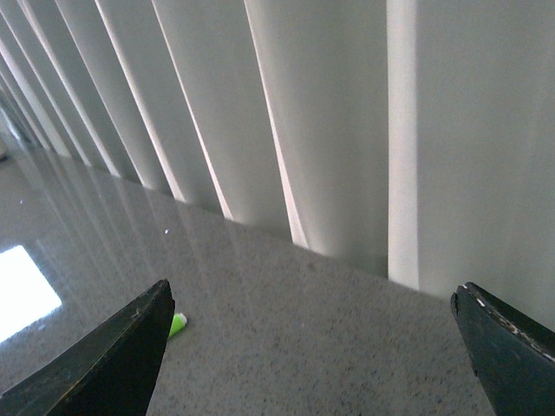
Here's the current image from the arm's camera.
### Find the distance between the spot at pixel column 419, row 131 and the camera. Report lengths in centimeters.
25.3

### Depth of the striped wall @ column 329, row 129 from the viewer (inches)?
14.1

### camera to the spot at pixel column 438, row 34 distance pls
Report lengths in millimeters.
217

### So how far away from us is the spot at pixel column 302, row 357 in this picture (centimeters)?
31.6

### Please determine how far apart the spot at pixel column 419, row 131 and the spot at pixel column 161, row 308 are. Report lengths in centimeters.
22.7

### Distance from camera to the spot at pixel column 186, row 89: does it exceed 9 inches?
yep

